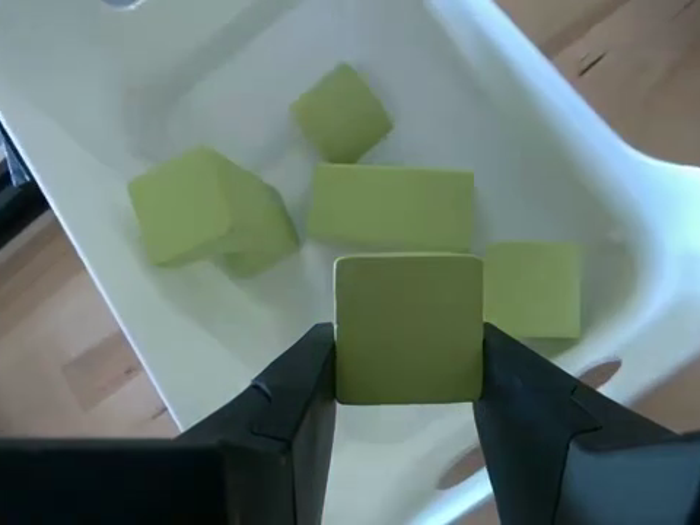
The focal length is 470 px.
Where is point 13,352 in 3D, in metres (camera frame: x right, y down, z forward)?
(-0.159, 0.043, 0.225)

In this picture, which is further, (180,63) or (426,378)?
(180,63)

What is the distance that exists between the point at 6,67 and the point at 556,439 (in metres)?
0.182

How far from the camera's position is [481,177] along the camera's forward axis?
0.610 ft

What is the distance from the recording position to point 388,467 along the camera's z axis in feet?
0.597

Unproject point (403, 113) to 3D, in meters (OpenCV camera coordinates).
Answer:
(0.022, -0.062, 0.195)

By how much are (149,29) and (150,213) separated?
0.080m

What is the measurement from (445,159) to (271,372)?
0.445 feet

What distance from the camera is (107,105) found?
0.194m

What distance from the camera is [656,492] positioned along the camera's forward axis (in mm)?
47

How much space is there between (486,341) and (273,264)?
0.119m

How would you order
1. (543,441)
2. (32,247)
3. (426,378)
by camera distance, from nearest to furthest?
(543,441) → (426,378) → (32,247)

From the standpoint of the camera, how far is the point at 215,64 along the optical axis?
21.1cm

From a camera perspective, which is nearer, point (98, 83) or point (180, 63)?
point (98, 83)

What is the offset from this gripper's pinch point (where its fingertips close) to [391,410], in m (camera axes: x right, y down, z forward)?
(0.004, 0.038, 0.076)

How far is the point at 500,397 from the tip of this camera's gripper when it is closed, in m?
0.031

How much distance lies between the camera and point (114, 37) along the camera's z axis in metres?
0.177

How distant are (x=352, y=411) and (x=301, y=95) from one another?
13.4 cm

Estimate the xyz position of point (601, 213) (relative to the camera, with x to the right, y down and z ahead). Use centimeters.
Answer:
(9.5, -1.8, 17.6)

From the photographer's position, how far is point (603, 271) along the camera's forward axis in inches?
6.82

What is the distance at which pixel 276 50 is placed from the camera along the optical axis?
0.685ft

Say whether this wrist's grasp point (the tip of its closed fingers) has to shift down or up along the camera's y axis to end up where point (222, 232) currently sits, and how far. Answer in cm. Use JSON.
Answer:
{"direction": "up", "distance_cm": 2.9}

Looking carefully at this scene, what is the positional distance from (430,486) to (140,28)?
0.207 m

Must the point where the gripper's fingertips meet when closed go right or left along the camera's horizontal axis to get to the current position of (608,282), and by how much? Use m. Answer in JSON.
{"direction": "right", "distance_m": 0.084}

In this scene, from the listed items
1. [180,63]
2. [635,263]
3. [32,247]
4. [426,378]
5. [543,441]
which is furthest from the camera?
[32,247]

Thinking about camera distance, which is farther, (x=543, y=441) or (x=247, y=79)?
(x=247, y=79)

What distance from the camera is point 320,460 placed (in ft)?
0.268
